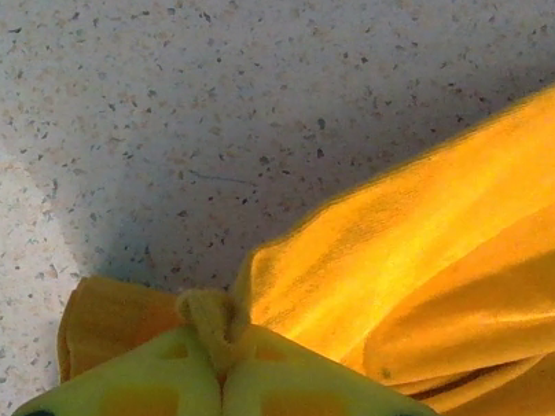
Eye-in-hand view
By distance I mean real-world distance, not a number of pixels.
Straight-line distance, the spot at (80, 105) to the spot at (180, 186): 5.1 cm.
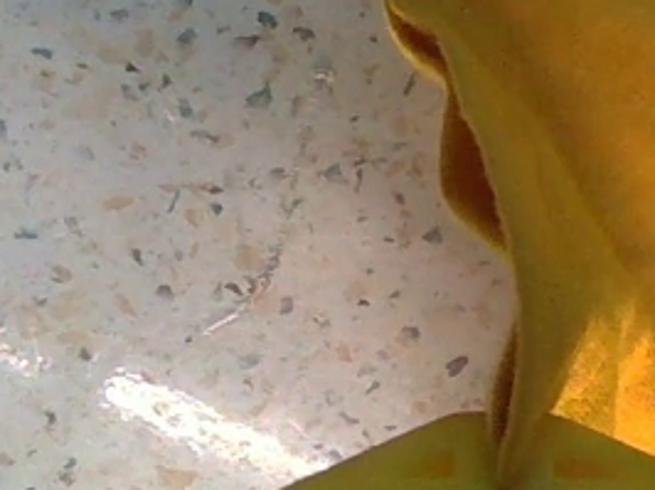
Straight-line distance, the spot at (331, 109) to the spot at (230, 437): 5.0 cm.
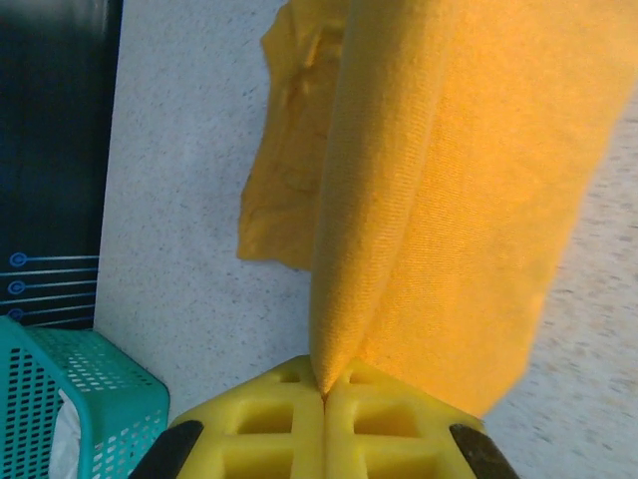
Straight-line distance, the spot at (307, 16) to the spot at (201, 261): 24.6 cm.
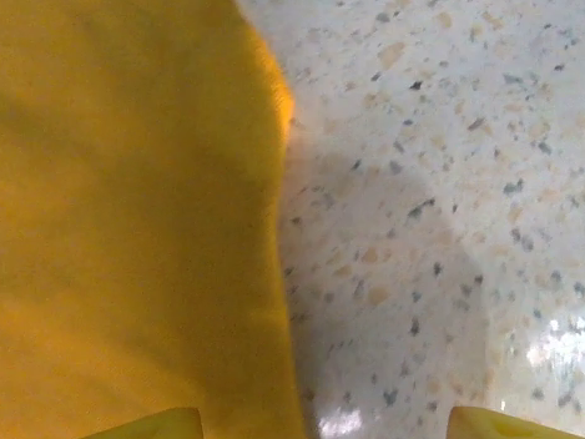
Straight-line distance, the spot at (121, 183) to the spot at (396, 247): 5.7 cm.
